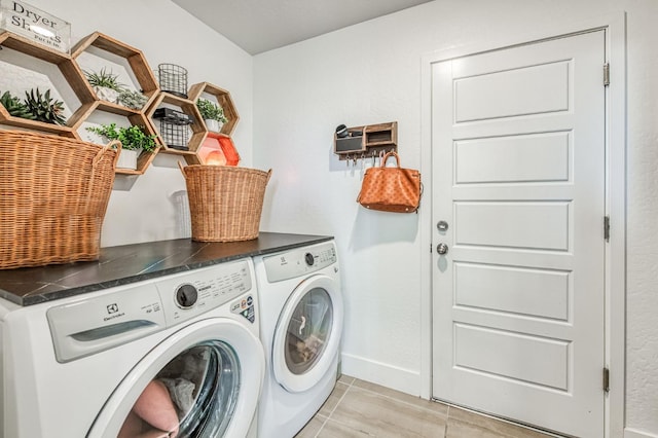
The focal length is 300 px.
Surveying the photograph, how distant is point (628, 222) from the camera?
4.51ft

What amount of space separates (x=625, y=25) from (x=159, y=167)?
7.99 ft

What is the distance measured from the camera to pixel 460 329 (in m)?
1.73

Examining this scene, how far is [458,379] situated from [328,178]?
1459 mm

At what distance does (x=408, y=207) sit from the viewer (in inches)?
68.0

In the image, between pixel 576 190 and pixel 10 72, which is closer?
pixel 10 72

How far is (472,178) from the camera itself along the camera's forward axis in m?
1.68

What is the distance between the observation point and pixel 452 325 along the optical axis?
174cm

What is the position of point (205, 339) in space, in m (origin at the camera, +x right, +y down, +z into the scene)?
(-0.38, 0.38, 0.94)

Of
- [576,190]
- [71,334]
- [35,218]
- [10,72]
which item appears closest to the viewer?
[71,334]

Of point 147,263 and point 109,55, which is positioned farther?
point 109,55

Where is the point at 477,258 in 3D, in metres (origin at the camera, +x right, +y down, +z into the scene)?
(0.82, 0.22, 1.67)

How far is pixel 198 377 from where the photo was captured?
1.08m

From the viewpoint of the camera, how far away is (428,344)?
180cm

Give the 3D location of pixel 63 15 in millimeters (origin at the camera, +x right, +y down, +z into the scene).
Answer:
(-1195, -913, 1356)

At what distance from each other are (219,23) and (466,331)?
2468 millimetres

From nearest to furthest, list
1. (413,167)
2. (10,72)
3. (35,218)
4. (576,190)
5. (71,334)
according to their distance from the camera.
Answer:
1. (71,334)
2. (35,218)
3. (10,72)
4. (576,190)
5. (413,167)

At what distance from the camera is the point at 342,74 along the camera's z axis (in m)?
2.04

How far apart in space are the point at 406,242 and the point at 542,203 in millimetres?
722

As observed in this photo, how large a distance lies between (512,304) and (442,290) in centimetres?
35

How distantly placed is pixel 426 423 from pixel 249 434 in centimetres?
95

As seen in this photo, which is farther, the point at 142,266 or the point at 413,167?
the point at 413,167

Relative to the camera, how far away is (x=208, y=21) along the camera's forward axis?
1.98 m
